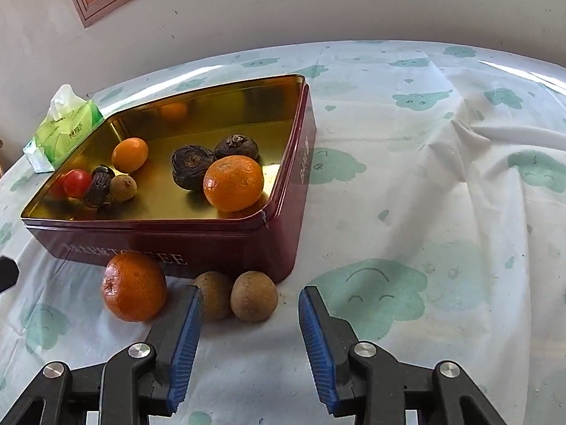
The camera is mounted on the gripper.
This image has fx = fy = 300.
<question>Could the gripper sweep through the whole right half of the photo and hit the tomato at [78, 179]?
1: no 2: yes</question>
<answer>1</answer>
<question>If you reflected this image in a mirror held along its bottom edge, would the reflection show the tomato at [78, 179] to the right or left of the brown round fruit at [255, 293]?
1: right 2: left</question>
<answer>2</answer>
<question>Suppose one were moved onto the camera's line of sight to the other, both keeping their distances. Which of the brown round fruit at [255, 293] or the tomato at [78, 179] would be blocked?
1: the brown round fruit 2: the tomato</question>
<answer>2</answer>
